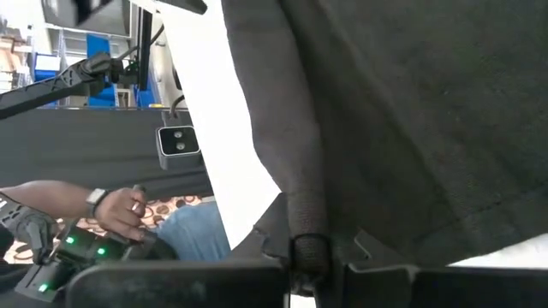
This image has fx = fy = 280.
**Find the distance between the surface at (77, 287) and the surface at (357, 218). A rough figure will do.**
I'd say 11cm.

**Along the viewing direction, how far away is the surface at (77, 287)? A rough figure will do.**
It's about 4cm away.

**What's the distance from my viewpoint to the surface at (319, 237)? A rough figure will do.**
It's roughly 8cm from the lens.

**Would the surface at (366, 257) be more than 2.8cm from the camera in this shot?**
Yes.

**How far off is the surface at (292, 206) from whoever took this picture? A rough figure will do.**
That's 9cm.

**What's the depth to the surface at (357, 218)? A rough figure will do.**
I'd say 12cm.

